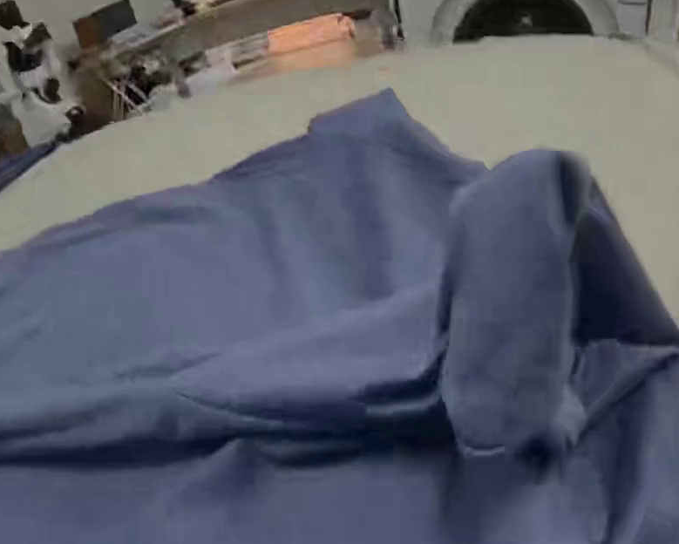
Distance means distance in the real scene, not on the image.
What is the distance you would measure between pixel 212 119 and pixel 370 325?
57.0cm

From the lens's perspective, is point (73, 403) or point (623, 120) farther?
point (623, 120)

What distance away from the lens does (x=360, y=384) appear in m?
0.21

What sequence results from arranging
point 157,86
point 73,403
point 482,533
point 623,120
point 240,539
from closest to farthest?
point 482,533, point 240,539, point 73,403, point 623,120, point 157,86

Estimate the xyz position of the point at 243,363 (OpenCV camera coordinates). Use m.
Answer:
(-0.047, 0.041, 0.241)

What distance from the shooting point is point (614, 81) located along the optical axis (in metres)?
0.47

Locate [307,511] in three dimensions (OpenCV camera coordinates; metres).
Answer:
(-0.017, 0.096, 0.191)

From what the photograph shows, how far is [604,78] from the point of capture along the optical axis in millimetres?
477

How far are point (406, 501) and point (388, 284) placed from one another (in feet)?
0.40

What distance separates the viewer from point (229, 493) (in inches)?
8.21

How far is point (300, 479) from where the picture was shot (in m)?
0.20

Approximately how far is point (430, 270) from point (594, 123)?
0.735ft

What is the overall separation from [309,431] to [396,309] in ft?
0.23

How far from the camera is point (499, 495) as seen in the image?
15.7 cm

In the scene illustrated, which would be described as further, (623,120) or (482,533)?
(623,120)

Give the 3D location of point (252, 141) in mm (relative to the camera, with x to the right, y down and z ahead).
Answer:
(-96, -138, 527)

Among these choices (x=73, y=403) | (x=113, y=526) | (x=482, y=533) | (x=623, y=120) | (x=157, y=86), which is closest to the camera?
(x=482, y=533)

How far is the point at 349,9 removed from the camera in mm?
1404

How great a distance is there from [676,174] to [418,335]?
213 mm

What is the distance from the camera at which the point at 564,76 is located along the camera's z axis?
499 millimetres

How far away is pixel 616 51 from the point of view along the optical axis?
596 mm

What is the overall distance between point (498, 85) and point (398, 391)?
0.41m

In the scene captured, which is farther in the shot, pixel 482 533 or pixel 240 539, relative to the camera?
pixel 240 539
